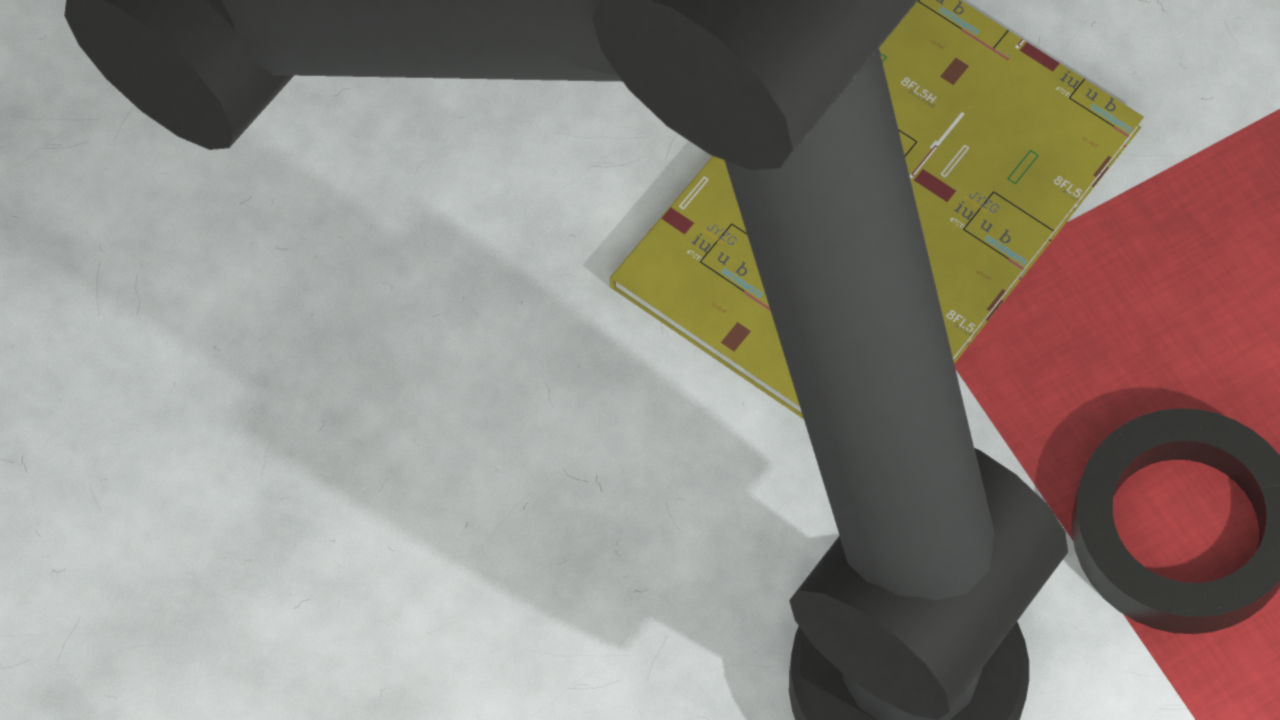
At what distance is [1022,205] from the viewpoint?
1879 mm

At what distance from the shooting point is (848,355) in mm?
1438

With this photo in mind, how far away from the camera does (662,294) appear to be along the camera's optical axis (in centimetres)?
185.7

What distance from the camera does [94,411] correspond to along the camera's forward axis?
1.84m

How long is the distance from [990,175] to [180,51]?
590 millimetres

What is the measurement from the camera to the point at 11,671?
1.78m

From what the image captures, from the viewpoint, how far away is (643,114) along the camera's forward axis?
1915mm

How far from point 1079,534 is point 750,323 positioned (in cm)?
20.0

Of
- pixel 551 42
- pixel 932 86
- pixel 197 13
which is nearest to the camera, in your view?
pixel 551 42

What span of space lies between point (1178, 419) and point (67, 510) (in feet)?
1.82

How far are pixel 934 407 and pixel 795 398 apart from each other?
346mm

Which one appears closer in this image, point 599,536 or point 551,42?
point 551,42

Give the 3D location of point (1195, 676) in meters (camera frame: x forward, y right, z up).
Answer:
(1.784, 0.272, -0.155)

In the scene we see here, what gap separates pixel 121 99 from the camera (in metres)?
1.92

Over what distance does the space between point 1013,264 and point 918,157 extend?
7.8 cm

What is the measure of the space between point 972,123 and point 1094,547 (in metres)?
0.25

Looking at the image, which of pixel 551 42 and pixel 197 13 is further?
pixel 197 13

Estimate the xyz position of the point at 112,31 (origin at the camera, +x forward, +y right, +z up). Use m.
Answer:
(1.448, -0.210, 0.131)

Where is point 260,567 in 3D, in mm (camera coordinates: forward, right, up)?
(1806, -188, -103)

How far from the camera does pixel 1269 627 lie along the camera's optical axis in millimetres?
1795

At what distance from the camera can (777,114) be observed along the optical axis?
4.142 ft

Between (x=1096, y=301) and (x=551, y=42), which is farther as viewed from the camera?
(x=1096, y=301)

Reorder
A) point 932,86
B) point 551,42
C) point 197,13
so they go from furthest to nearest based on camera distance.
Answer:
point 932,86, point 197,13, point 551,42
